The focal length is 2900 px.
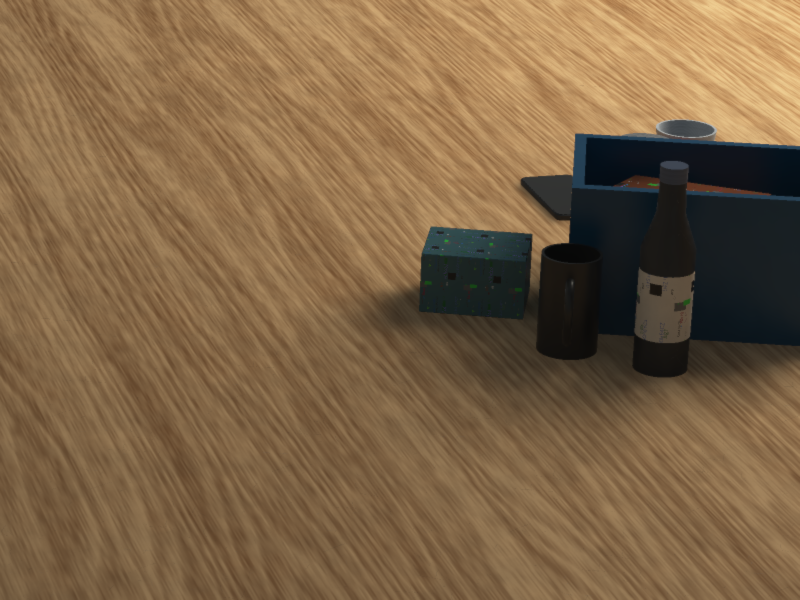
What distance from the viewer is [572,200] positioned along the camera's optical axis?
3183 mm

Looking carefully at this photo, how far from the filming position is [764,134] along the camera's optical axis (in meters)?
3.956

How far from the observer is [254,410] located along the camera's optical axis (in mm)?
2998

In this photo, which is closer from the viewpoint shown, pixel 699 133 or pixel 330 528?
pixel 330 528

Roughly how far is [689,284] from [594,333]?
0.130 meters

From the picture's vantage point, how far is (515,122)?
3.966 m

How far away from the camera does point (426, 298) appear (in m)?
3.273

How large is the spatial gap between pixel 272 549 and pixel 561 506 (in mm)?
298

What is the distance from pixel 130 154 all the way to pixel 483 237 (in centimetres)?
65.3

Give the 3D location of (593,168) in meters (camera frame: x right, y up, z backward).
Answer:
(0.225, 0.153, -3.364)

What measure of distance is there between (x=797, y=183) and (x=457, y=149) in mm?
628

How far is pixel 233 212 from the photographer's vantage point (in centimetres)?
357.5

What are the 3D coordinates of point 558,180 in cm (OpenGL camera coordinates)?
(20.3, 15.3, -371.2)

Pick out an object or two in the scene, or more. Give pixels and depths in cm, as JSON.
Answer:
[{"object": "box", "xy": [475, 272], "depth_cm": 325.5}]

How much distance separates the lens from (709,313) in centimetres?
321.7

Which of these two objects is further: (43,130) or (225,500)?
(43,130)

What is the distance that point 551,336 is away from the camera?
315.6 cm

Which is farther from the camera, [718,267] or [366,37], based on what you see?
[366,37]
